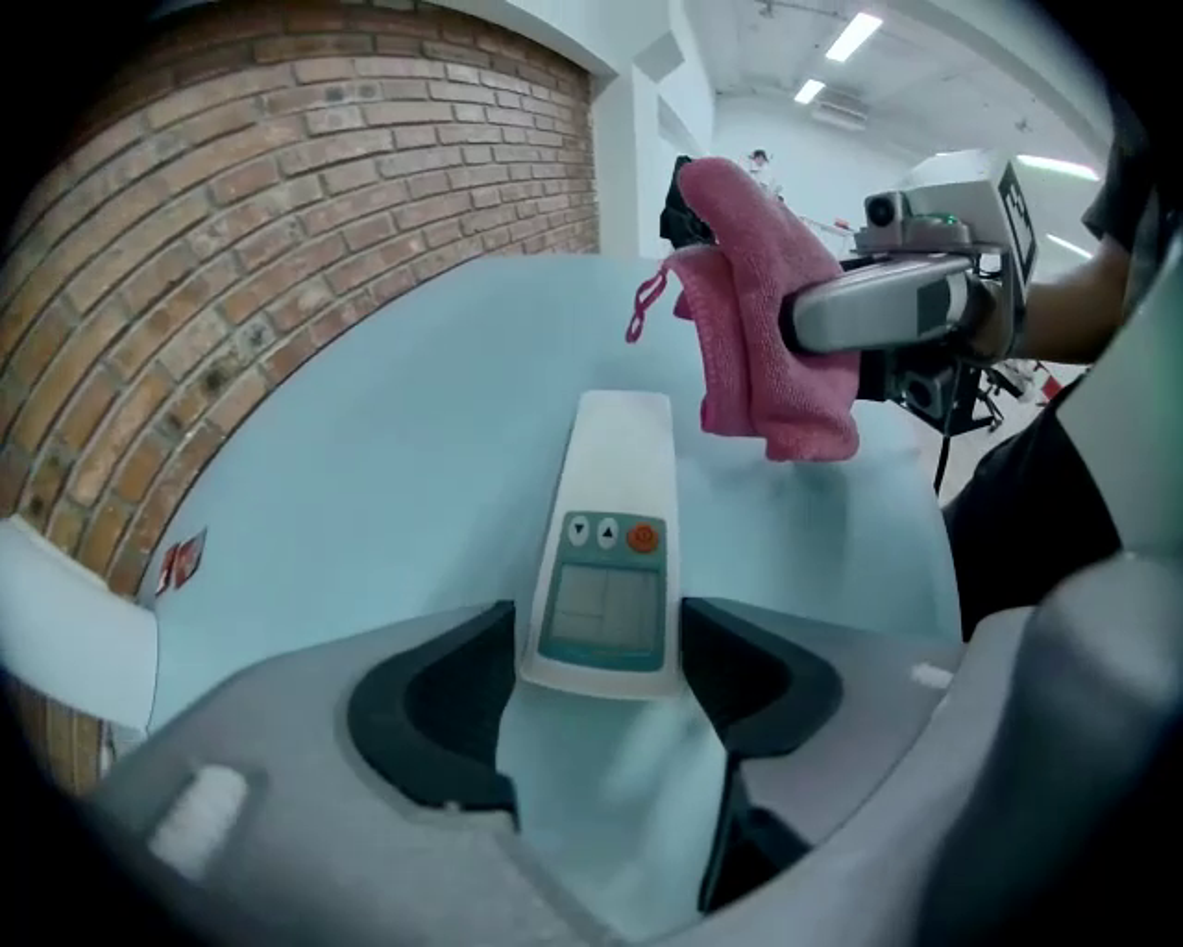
**Question:** Does the white remote control @ 605,555 surpass 10 cm in width? Yes or no?
**Answer:** No.

**Question:** How far from the folded pink cloth @ 749,343 is the white remote control @ 605,555? A rough figure will do. Use a full sentence.
**Answer:** As the crow flies, the white remote control @ 605,555 to the folded pink cloth @ 749,343 is 10 cm.

